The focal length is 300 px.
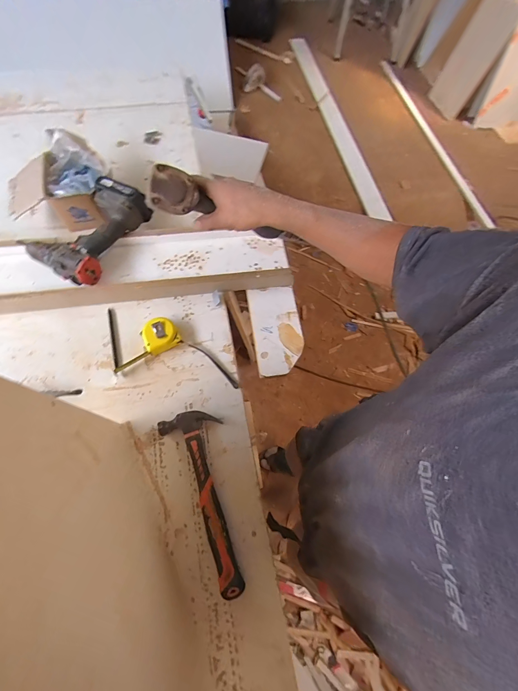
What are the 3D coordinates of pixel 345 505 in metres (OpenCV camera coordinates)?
(0.088, 0.162, 0.301)

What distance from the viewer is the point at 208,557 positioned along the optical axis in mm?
462

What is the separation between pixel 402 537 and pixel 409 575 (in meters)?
0.023

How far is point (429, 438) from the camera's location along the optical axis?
0.217m

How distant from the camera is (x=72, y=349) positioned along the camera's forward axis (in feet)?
1.907

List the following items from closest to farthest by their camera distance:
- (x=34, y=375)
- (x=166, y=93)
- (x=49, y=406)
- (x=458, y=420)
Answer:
(x=458, y=420)
(x=49, y=406)
(x=34, y=375)
(x=166, y=93)

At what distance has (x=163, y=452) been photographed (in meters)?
0.518

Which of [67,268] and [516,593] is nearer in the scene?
[516,593]

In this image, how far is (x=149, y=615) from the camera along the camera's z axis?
342mm

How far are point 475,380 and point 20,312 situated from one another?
0.754 metres

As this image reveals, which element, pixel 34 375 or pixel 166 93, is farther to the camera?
pixel 166 93

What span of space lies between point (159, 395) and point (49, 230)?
483 mm

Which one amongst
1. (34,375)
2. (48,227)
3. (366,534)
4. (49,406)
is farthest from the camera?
(48,227)

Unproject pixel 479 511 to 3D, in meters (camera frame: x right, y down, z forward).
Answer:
(0.126, 0.095, 0.170)

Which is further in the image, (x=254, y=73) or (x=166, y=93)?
(x=254, y=73)

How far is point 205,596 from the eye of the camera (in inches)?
17.42

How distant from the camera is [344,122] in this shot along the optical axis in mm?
1928

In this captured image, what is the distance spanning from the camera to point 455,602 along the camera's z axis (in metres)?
0.174

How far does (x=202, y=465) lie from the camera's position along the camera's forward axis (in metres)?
0.492

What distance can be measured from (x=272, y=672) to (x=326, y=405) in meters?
0.995

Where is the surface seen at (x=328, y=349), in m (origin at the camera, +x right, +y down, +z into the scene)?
(0.346, 0.021, 1.481)

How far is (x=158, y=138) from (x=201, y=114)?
1.006 meters

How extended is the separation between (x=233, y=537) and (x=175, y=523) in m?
0.097
